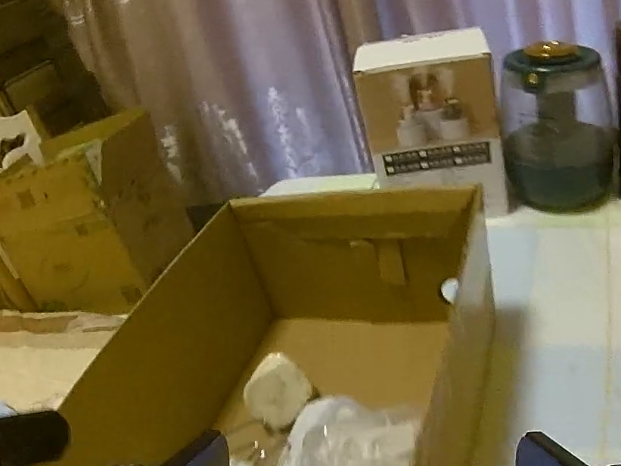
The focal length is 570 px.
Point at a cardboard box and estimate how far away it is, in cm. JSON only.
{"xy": [426, 90], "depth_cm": 51.6}
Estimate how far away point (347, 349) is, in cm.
48.4
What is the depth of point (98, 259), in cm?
114.4
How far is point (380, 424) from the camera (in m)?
0.333
